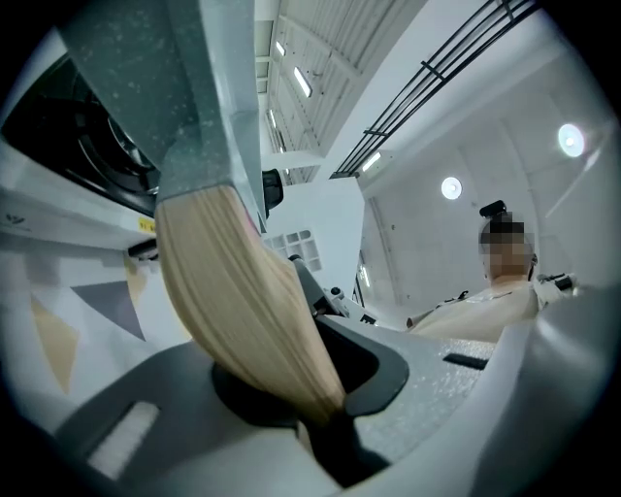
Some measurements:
### Give me the depth of the point at (365, 132). Use m.
2.24 m

### What distance separates the point at (350, 193) from the camera? Use m.
3.76 m

### For this image, determine the depth of the point at (290, 141). Use m.
4.46 m

### What's the range from the camera to the point at (375, 179)? Use m.
4.59 m

### Along the viewing direction, how far away is the point at (354, 266)? Use m.
3.63 m

### What is the direct line distance between the point at (440, 277) and the point at (375, 179)? Use m.
4.06 m

